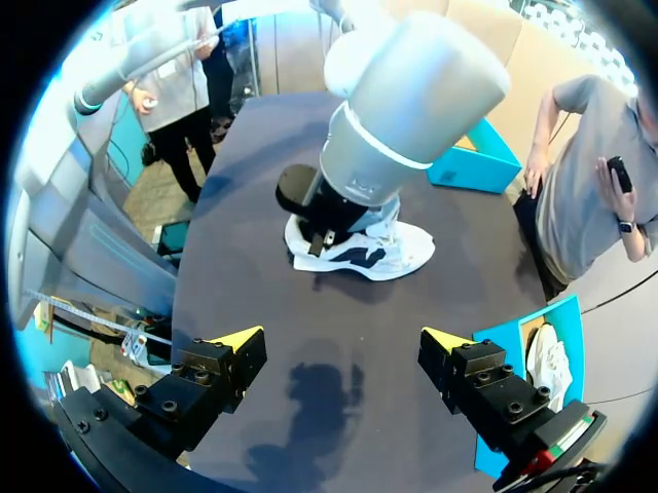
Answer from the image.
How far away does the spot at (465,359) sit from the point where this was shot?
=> 2.6 inches.
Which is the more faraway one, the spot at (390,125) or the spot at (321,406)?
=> The spot at (321,406).
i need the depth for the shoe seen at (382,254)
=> 15.0 inches.
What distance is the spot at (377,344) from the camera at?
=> 14.6 inches.
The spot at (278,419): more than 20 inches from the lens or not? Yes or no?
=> No.
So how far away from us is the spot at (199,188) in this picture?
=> 51.8 inches.
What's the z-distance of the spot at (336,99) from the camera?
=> 29.4 inches.
